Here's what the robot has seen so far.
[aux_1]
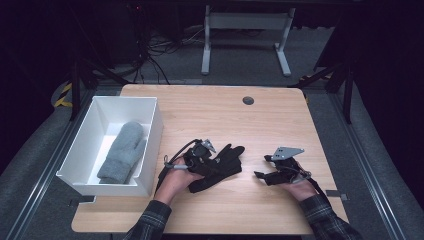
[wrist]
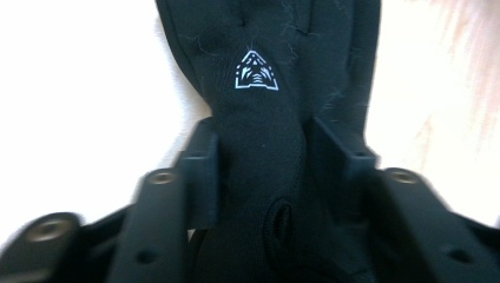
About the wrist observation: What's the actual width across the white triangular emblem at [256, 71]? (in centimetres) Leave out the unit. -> 1.3
